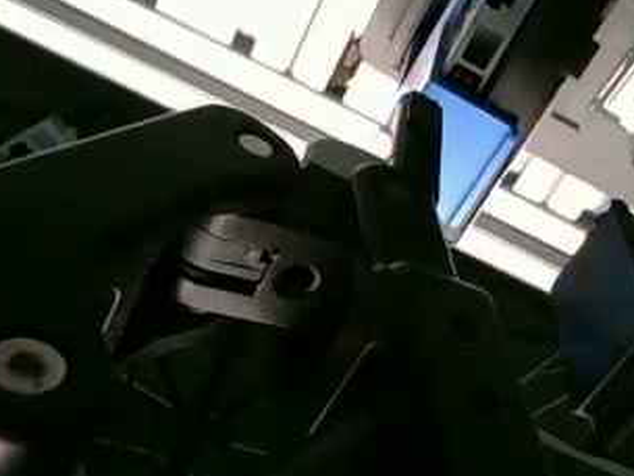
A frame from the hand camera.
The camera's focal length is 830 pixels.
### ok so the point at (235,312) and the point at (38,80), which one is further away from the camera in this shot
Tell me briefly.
Probably the point at (38,80).

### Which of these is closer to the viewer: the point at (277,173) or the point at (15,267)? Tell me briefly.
Looks like the point at (15,267).

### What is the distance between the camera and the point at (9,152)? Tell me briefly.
The camera is 133.8cm from the point at (9,152).

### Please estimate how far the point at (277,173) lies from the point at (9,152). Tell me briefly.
The distance is about 131.8cm.

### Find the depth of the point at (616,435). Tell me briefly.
It's roughly 11.5cm from the lens.

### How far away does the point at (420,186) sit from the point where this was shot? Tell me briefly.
12.3cm from the camera.

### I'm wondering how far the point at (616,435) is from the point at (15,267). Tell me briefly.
Estimated: 8.4cm.

